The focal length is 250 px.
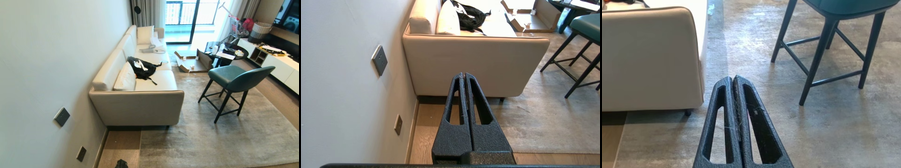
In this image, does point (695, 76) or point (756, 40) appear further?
point (756, 40)

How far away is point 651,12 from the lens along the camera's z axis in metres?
0.806

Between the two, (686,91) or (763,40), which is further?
(763,40)

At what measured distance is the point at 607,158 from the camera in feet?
3.682

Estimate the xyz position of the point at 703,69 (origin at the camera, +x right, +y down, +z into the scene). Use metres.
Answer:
(-0.216, -0.064, 1.098)

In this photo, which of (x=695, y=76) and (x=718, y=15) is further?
(x=718, y=15)

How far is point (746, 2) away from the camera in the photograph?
2098 mm

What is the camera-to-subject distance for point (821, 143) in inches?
50.38

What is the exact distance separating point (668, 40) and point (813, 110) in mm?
870

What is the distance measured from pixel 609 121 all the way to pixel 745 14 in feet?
4.091

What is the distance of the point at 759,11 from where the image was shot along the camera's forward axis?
2021 millimetres

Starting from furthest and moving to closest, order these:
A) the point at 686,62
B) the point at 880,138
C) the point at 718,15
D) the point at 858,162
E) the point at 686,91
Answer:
the point at 718,15 > the point at 880,138 > the point at 858,162 > the point at 686,91 > the point at 686,62

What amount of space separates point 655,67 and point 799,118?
787 millimetres

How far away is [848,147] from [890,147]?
7.85 inches

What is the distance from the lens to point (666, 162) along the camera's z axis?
113.0 cm

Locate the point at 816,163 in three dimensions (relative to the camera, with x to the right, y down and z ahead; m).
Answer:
(0.290, 0.370, 1.202)

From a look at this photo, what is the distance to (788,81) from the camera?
154.1 cm

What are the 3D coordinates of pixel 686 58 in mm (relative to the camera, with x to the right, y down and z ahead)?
(-252, -97, 953)

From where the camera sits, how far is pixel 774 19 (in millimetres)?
1956

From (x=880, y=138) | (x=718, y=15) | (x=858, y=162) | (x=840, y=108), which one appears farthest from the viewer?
(x=718, y=15)

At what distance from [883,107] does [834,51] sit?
47.1 centimetres

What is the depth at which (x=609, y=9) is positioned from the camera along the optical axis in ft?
4.034

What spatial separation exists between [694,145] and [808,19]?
131.4 cm
